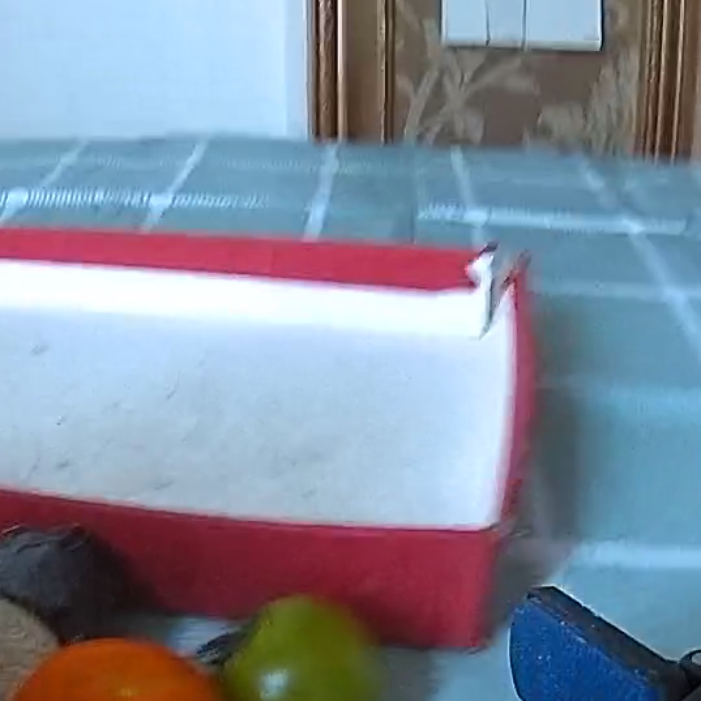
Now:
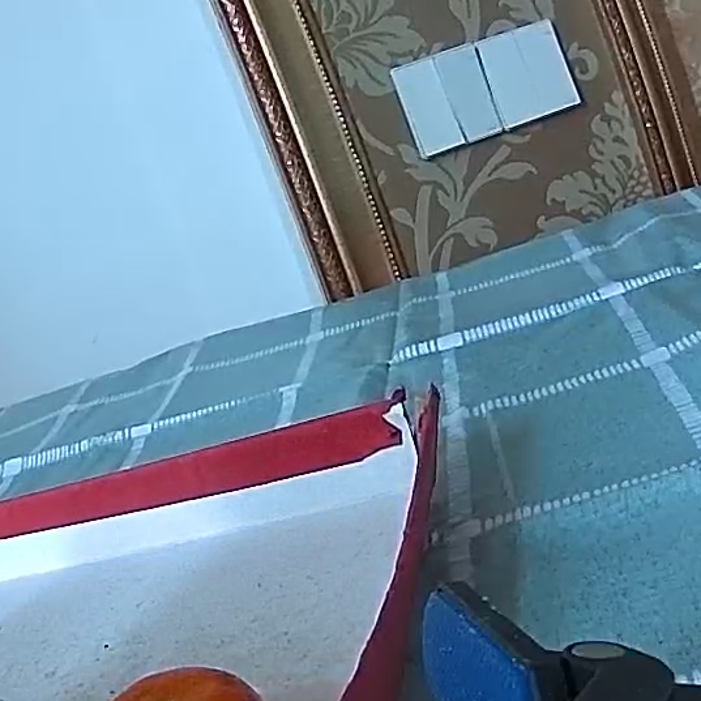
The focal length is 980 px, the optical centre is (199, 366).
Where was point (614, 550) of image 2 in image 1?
[653, 439]
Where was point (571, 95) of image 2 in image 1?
[594, 38]
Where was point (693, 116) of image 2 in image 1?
[690, 100]
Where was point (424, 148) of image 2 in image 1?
[448, 32]
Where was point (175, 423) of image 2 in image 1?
[194, 204]
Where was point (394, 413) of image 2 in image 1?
[474, 261]
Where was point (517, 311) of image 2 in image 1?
[539, 210]
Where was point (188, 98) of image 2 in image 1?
out of view
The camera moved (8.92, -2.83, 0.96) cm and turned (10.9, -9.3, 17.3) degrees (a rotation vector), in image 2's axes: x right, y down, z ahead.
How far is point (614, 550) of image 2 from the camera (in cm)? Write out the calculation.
Same point in image 1: (653, 439)
Lens distortion: too large to triangulate
Depth by eye ≈ 26.2 cm
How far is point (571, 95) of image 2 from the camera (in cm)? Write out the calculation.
Same point in image 1: (594, 38)
Lens distortion: too large to triangulate
Depth by eye ≈ 87.0 cm
